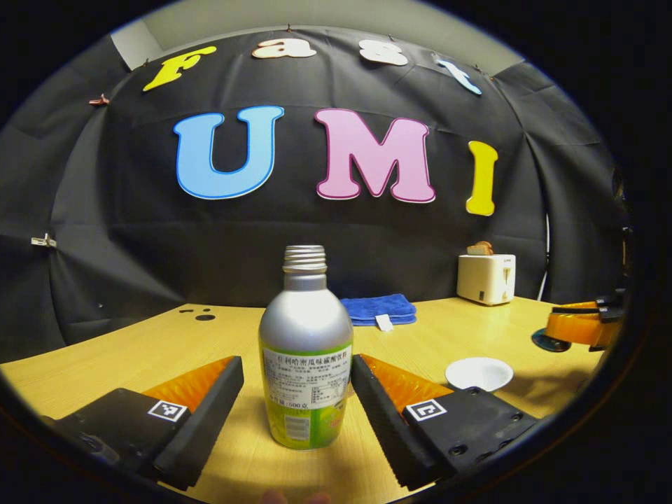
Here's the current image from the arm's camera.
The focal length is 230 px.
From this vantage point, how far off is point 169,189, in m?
0.410 metres

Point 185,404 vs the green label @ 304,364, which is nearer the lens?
point 185,404

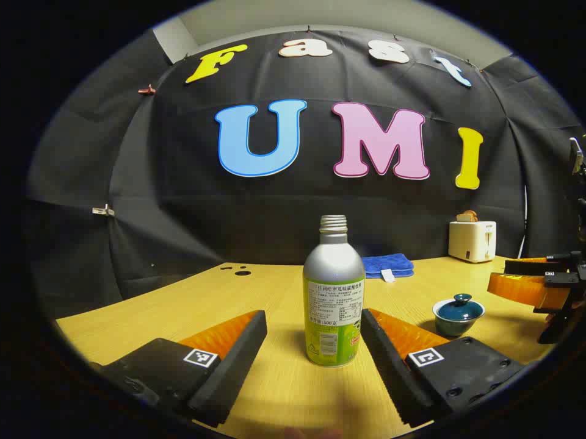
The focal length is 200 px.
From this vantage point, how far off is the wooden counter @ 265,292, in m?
0.397 metres

